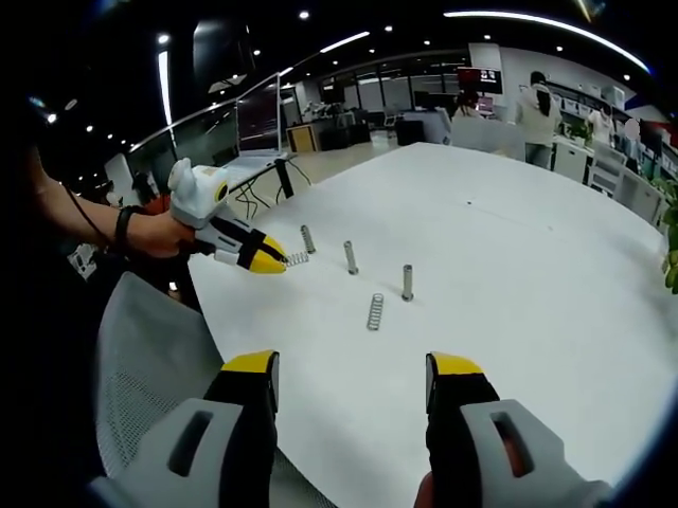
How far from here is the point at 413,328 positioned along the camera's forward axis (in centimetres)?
26.4

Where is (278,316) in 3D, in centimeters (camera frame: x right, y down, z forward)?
(-10.5, 8.6, 31.8)

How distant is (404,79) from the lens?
13.651 ft

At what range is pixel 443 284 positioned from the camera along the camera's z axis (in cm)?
31.0

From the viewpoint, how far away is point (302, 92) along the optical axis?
4.699m

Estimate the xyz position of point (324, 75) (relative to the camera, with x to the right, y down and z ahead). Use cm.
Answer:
(-61.2, -487.2, 443.8)

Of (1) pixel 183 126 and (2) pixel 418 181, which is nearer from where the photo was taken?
(2) pixel 418 181

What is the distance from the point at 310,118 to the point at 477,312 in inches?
227.86

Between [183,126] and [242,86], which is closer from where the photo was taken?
[183,126]

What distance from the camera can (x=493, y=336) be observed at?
0.742 feet

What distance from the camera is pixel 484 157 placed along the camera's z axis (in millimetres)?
777

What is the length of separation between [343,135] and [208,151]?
3.518m

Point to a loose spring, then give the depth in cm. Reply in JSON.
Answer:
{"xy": [373, 311], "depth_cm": 29.7}

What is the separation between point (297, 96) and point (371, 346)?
21.168ft

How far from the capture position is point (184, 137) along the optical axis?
395.7cm

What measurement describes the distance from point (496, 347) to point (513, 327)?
0.139 ft

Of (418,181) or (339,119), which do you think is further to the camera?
(339,119)

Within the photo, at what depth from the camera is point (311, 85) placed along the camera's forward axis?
15.088 feet
